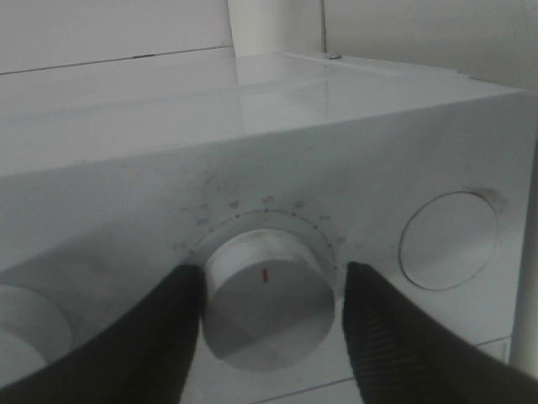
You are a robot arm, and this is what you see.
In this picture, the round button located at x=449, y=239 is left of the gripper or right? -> From the hand's current position, the round button located at x=449, y=239 is to the right.
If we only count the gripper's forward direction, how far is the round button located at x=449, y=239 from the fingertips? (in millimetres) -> Looking down the gripper's axis, the fingertips are behind the round button located at x=449, y=239 by 19 millimetres.
